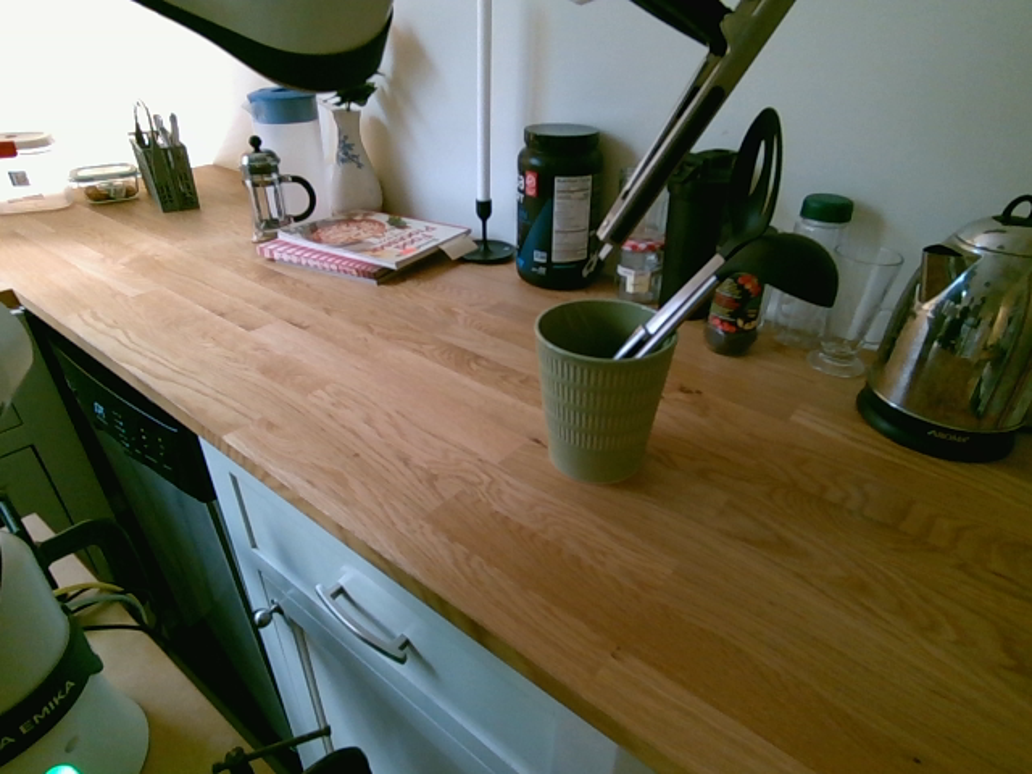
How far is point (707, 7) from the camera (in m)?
0.436
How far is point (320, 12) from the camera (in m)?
0.328
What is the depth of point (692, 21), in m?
0.438
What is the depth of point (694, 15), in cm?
43.6
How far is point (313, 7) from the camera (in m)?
0.326
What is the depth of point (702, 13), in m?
0.438
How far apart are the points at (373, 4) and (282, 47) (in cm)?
5.4
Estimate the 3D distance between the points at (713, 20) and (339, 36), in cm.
26.4
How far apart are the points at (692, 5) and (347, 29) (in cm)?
24.1
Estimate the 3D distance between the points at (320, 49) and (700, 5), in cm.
26.3
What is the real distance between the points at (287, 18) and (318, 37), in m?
0.017
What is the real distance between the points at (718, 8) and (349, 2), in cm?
26.1
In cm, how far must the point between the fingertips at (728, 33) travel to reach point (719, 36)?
1.4
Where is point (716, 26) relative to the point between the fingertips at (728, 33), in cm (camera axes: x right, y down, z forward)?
-1.2, 0.2, -1.2
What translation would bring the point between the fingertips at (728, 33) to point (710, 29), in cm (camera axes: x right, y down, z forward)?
-1.7, 0.5, -1.3
